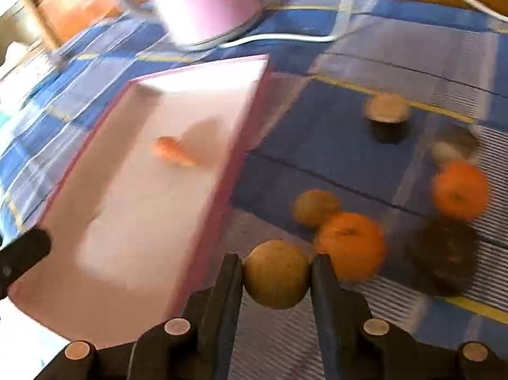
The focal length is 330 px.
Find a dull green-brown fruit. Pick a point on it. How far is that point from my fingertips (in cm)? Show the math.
Where the fingertips would meet: at (278, 265), depth ≈ 12.9 cm
Dull green-brown fruit: at (317, 207), depth ≈ 21.0 cm
Forward = object depth − fingertip depth = 21.0 − 12.9 = 8.1 cm
Right of the fingertips ≈ 2.5 cm
Down from the fingertips ≈ -1.6 cm
Distance = √(forward² + right² + down²) = √(8.1² + 2.5² + (-1.6)²) = 8.6 cm
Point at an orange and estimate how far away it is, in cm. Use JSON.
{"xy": [353, 244], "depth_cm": 17.5}
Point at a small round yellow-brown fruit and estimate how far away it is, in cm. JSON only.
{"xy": [276, 281], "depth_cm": 10.9}
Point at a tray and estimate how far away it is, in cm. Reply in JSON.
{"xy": [223, 198], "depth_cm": 23.8}
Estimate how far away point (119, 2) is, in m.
0.402
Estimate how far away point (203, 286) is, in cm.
20.7
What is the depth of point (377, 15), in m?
0.385
